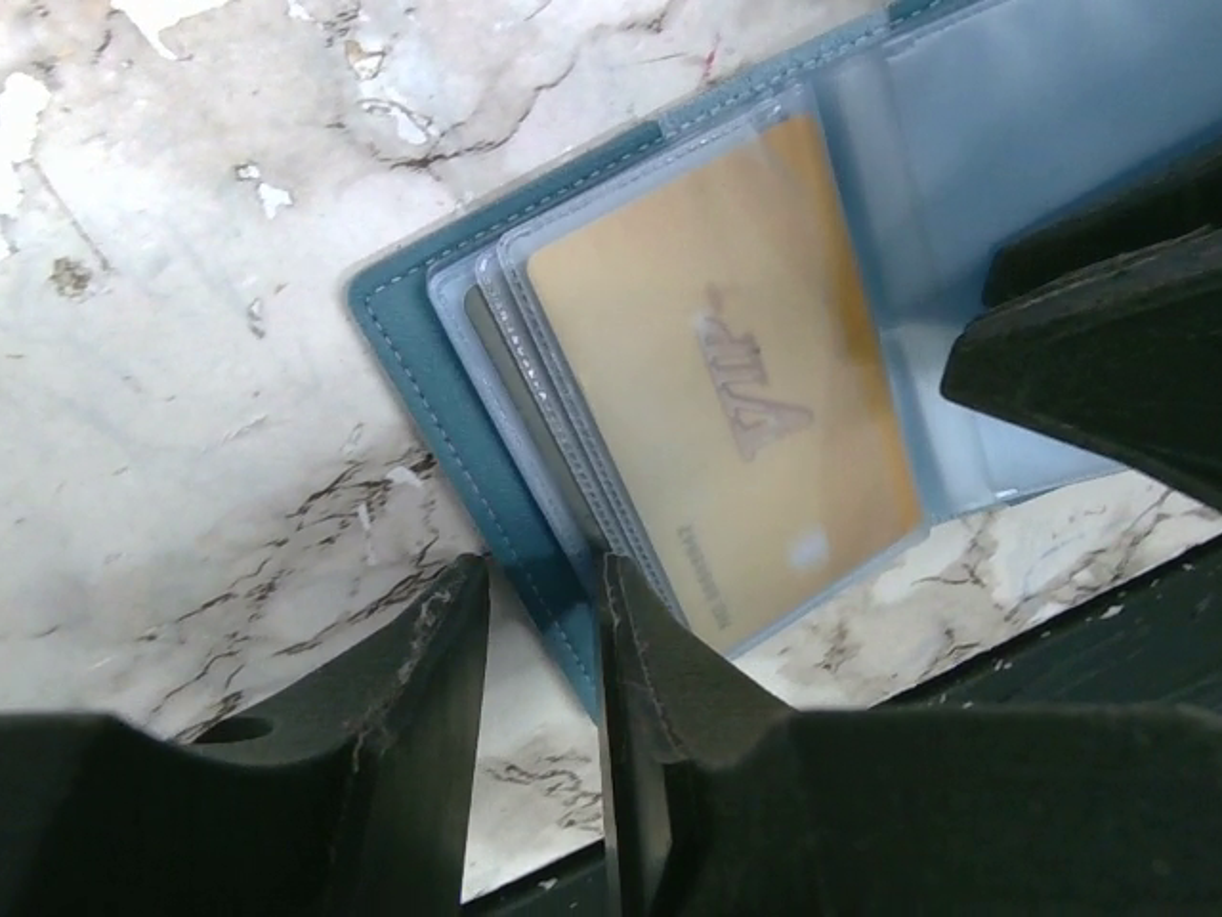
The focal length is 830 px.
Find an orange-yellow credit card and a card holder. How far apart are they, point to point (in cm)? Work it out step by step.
Orange-yellow credit card: at (703, 287), depth ~ 14.0 cm
Card holder: at (990, 104), depth ~ 13.7 cm
Offset across the image ~ 5.6 cm
Depth offset = 14.0 - 13.7 = 0.3 cm
Total distance = sqrt(offset across the image**2 + depth offset**2) = sqrt(5.6**2 + 0.3**2) = 5.6 cm
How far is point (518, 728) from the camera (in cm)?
17.0
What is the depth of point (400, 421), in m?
0.14
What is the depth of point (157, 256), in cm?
12.1
